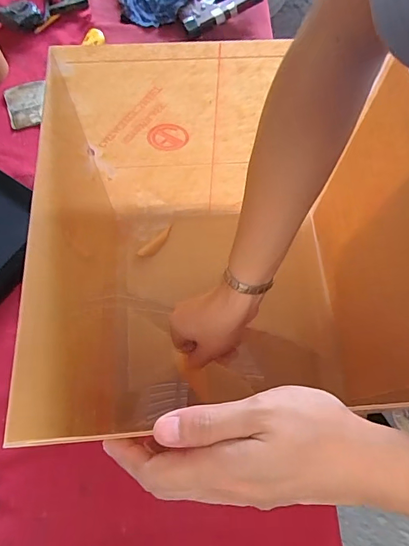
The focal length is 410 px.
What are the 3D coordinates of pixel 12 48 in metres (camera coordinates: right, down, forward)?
(-0.356, -0.418, 0.771)

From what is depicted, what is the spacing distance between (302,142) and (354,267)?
22.8cm

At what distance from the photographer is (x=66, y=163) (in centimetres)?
48.9

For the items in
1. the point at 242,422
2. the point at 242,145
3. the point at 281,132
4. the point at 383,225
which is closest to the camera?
the point at 242,422

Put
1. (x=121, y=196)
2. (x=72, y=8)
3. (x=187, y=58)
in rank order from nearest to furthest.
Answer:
1. (x=187, y=58)
2. (x=121, y=196)
3. (x=72, y=8)

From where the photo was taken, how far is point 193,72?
378mm

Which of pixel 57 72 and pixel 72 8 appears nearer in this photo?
pixel 57 72

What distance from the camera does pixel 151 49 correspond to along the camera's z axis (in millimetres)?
355

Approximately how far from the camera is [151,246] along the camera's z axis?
596 millimetres

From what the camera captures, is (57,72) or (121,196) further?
(121,196)

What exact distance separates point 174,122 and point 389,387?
13.86 inches

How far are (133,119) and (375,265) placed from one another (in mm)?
303

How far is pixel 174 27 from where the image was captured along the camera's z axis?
0.780 metres

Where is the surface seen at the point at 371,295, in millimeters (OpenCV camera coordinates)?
(189, 25, 459)

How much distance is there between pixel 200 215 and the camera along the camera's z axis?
63.1cm

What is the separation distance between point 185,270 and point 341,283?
219mm

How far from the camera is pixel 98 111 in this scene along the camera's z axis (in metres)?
0.418

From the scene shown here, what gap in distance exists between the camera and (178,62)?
1.205 feet

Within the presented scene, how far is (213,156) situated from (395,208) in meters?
0.218

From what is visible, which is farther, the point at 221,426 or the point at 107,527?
the point at 107,527

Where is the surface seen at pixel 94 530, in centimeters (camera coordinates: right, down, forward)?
(-12.9, 30.2, 49.2)

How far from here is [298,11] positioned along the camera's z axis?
0.915 meters

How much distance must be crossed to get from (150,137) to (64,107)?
94 mm
